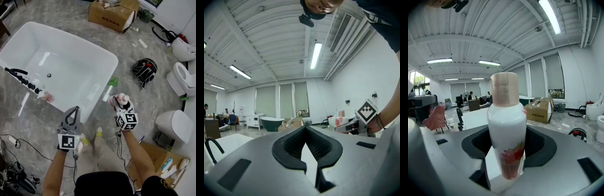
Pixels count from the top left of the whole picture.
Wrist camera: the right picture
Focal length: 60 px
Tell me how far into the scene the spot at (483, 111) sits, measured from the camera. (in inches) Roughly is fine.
Roughly 57 inches.
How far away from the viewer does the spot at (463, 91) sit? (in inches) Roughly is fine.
Roughly 216 inches.
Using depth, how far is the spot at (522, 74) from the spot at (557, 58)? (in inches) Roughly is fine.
Roughly 83 inches.
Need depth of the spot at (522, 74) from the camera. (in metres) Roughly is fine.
Roughly 3.35 metres.
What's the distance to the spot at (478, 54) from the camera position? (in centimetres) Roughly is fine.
Roughly 224 centimetres.
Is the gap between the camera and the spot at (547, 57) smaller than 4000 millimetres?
Yes.
